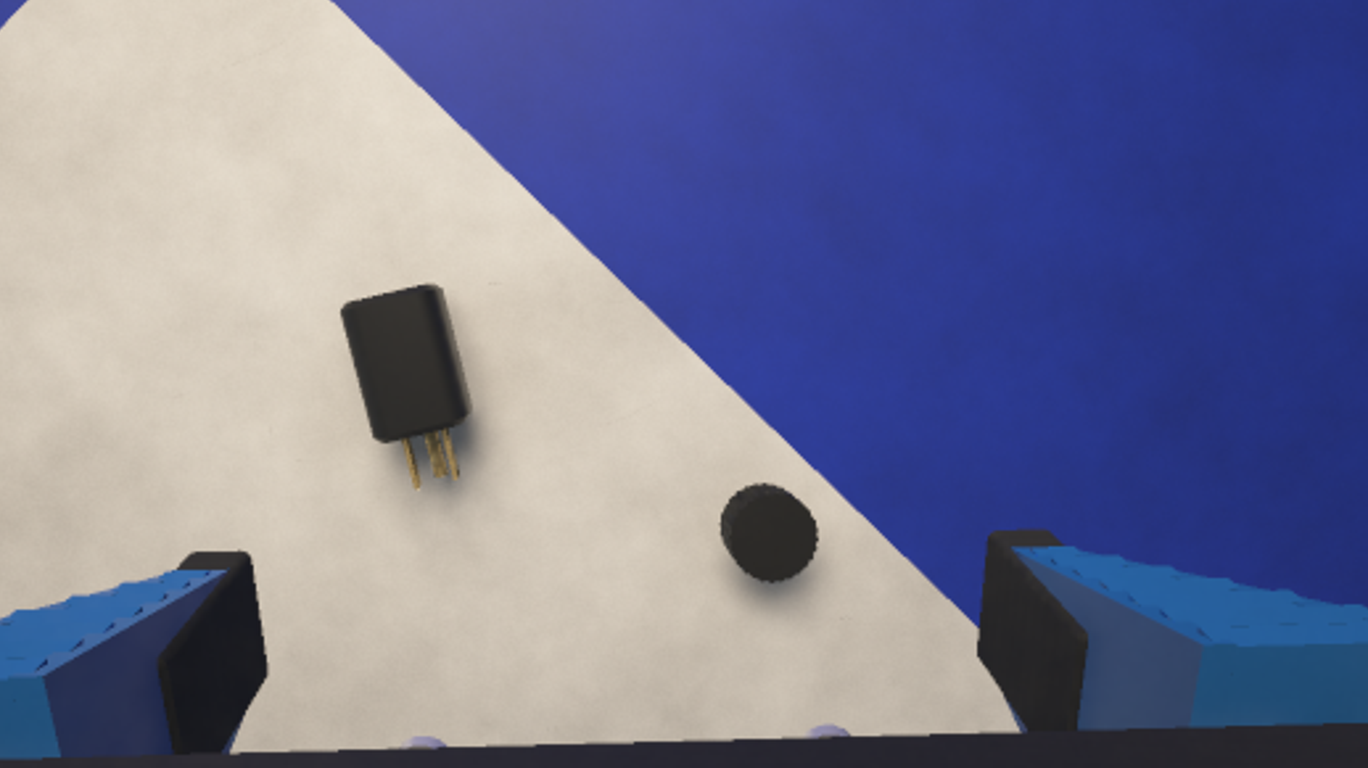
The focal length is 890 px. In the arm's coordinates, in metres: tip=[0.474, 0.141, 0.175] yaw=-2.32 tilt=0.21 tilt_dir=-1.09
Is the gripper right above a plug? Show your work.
Plug: pixel (410, 370)
Where the gripper would land: (577, 418)
Gap right in the image: about -0.052 m
Gap up in the image: about 0.020 m
Image right, in the arm's axes = (cos(yaw), sin(yaw)) = (cos(-2.32), sin(-2.32)) = (-0.681, -0.732)
Image up, in the arm's axes = (-sin(yaw), cos(yaw)) = (0.732, -0.681)
Move = gap right * image right + gap up * image up = -0.052 * (-0.681, -0.732) + 0.020 * (0.732, -0.681) = (0.050, 0.024) m
Goal = tip + move = (0.474, 0.141) + (0.050, 0.024) = (0.524, 0.165) m
Distance to move = sqrt(0.050^2 + 0.024^2) = 0.055 m
Lined up (within 0.02 m)? 0.055 >= 0.02, so no
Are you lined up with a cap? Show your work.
Cap: pixel (769, 531)
Where the gripper would land: (577, 418)
Gap right in the image: about 0.063 m
Gap up in the image: about -0.038 m
Image right, in the arm's axes = (cos(yaw), sin(yaw)) = (cos(-2.32), sin(-2.32)) = (-0.681, -0.732)
Image up, in the arm's axes = (-sin(yaw), cos(yaw)) = (0.732, -0.681)
Move = gap right * image right + gap up * image up = 0.063 * (-0.681, -0.732) + (-0.038) * (0.732, -0.681) = (-0.071, -0.020) m
Goal = tip + move = (0.474, 0.141) + (-0.071, -0.020) = (0.403, 0.121) m
Distance to move = sqrt((-0.071)^2 + (-0.020)^2) = 0.074 m
Lined up (within 0.02 m)? 0.074 >= 0.02, so no
